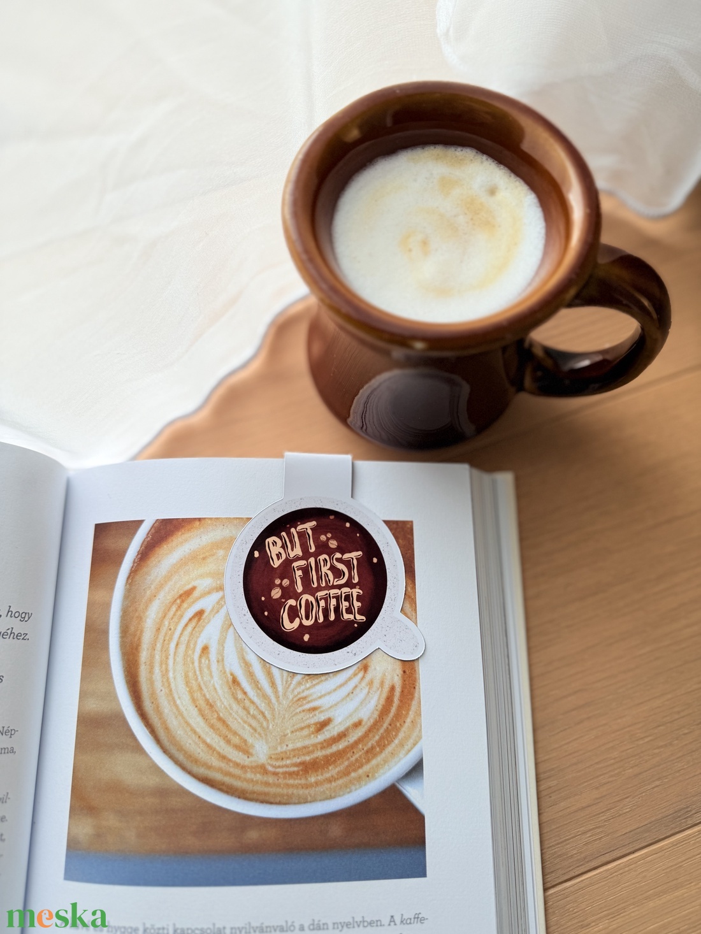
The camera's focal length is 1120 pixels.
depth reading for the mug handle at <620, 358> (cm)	35.8
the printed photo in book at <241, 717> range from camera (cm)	35.5
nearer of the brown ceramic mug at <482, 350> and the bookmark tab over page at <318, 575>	brown ceramic mug
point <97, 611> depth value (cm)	36.3
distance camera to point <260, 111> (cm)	36.2
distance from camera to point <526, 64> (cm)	37.6
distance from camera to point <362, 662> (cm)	36.0
